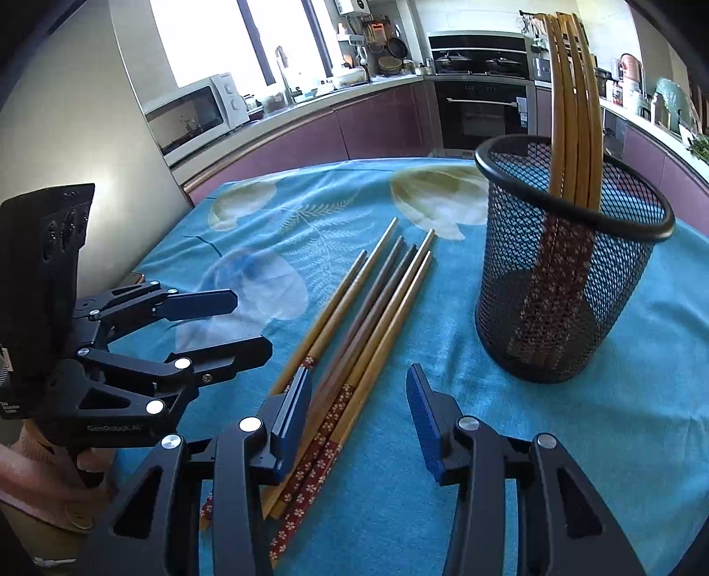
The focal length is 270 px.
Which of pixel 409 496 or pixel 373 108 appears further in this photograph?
pixel 373 108

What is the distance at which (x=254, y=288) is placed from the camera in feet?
0.72

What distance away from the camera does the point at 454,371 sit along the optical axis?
132 mm

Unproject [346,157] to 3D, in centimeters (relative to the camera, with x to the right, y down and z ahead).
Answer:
(-4.5, -65.0, 105.9)

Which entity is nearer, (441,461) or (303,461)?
(441,461)

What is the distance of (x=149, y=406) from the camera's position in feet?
0.24

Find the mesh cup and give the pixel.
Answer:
(572, 262)

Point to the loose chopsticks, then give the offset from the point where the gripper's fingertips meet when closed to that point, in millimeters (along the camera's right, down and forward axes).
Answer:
(368, 319), offset (6, -29, 34)

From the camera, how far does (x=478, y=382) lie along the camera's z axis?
12.4 cm

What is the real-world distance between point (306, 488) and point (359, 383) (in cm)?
6.1

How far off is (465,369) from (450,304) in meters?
0.05

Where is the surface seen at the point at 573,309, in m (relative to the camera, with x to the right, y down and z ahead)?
(0.084, 0.001, 0.081)

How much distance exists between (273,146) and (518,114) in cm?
191.9

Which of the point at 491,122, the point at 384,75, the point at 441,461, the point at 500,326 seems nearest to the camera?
the point at 441,461

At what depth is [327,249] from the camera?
22.9 centimetres

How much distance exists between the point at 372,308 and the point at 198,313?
11.9 centimetres

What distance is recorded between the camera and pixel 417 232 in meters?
0.22

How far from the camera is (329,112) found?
88.5 cm

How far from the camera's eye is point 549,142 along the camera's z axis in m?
0.09
